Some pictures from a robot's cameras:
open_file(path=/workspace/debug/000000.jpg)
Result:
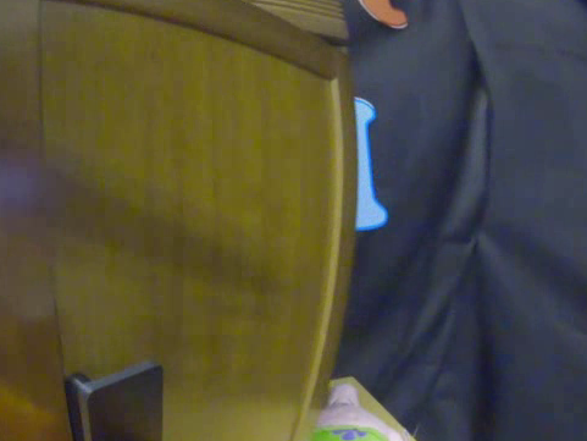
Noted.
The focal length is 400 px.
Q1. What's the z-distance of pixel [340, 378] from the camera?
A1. That's 90.6 centimeters.

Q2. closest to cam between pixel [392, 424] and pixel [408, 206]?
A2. Pixel [392, 424] is nearer the lens.

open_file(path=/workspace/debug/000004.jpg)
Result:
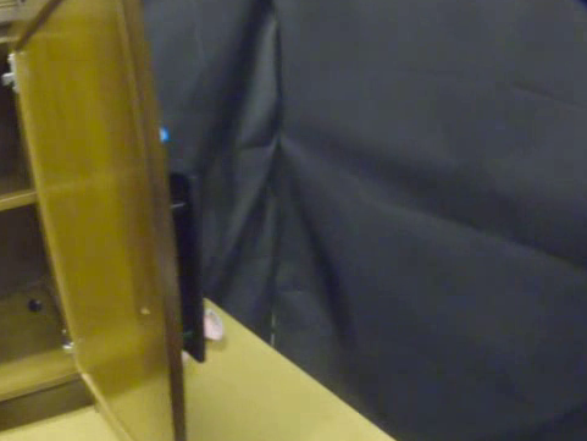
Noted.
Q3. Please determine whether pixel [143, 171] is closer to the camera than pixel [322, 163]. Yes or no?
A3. Yes

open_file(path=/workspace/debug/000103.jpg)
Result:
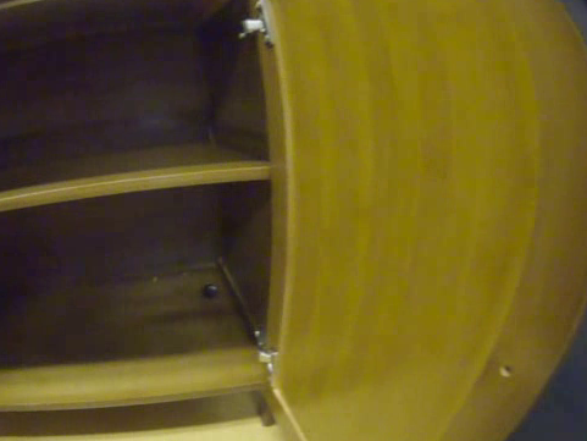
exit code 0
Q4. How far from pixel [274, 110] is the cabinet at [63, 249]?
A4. Just about 54.2 centimeters.

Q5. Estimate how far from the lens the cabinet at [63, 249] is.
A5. It's roughly 64.1 centimeters from the lens.

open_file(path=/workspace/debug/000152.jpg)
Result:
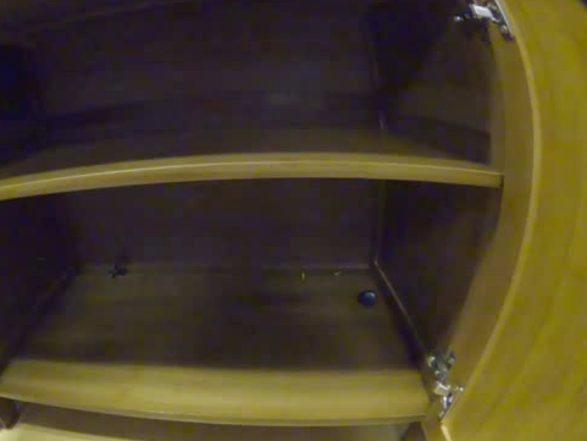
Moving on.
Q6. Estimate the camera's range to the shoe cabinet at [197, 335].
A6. Looks like 51.3 centimeters.

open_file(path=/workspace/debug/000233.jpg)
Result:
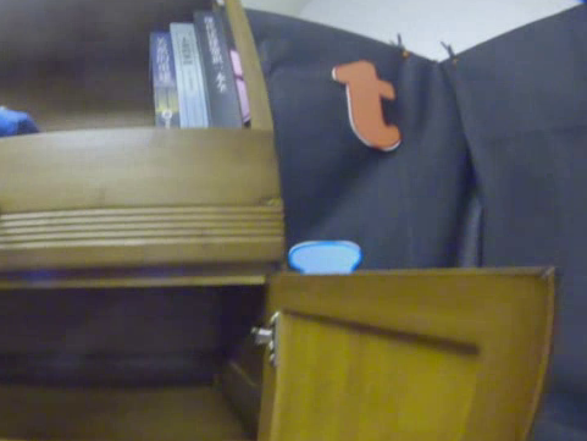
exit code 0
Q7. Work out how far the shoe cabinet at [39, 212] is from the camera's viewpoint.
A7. Estimated at 28.3 centimeters.

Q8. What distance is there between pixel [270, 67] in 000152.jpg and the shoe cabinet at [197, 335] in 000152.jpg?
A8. The distance is about 44.7 centimeters.

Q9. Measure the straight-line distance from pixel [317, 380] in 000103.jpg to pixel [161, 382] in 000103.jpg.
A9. Estimated: 23.5 centimeters.

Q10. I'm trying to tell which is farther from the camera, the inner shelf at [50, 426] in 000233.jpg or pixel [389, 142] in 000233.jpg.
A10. It's pixel [389, 142] in 000233.jpg.

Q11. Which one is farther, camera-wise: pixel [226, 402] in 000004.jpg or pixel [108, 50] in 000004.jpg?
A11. My answer is pixel [226, 402] in 000004.jpg.

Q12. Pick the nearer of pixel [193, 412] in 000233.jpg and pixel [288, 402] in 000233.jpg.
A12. The closer one is pixel [288, 402] in 000233.jpg.

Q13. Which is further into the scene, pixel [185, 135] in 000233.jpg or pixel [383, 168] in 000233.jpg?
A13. The more distant is pixel [383, 168] in 000233.jpg.

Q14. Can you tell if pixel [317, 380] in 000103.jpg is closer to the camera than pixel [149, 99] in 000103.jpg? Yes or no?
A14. Yes

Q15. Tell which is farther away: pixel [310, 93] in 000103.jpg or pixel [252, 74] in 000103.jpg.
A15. Pixel [252, 74] in 000103.jpg is the farther one.

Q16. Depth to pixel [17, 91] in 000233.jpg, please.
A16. 66.4 centimeters or so.

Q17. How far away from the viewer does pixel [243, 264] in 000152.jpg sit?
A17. Roughly 71.3 centimeters.

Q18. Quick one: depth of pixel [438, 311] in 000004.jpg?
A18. 90.0 centimeters, roughly.

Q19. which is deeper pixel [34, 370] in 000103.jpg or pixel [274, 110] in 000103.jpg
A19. I'd go with pixel [34, 370] in 000103.jpg.

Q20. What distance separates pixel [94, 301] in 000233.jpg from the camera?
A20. Looks like 57.4 centimeters.

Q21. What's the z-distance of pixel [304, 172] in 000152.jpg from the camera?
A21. It's roughly 30.0 centimeters from the lens.

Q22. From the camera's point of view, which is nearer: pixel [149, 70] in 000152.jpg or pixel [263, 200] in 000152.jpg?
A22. Looks like pixel [149, 70] in 000152.jpg.

